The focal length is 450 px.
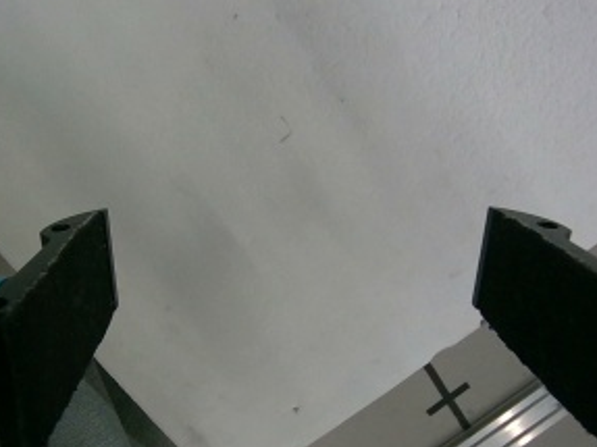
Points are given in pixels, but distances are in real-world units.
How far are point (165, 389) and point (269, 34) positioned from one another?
0.424 ft

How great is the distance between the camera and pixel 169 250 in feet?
0.497

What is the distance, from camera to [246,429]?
0.565 ft

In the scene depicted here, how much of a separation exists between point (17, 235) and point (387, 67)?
0.136 m

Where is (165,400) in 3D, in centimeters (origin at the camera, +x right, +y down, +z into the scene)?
(-4.9, 6.5, 16.2)

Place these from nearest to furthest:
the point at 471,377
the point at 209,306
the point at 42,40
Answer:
the point at 42,40, the point at 209,306, the point at 471,377

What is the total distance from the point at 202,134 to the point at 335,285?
0.238ft

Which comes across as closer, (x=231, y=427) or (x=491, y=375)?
(x=231, y=427)

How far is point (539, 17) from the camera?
16.7 centimetres

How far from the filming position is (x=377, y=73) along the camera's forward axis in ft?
0.515

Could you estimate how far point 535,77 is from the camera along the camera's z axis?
17.1cm

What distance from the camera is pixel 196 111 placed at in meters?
0.145

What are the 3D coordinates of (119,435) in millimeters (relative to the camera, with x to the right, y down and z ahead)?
(-66, 78, 160)

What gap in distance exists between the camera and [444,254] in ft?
0.579

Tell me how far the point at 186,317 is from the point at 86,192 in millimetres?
55

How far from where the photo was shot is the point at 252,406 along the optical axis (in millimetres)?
171

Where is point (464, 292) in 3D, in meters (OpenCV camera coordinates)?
(0.063, 0.026, 0.182)

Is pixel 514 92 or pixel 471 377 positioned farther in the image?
pixel 471 377

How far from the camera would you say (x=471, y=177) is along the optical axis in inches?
6.80

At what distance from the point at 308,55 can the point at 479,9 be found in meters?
0.062

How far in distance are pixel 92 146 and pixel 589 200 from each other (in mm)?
184

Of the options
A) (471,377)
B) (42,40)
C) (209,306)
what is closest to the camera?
(42,40)

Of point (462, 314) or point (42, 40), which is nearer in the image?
point (42, 40)
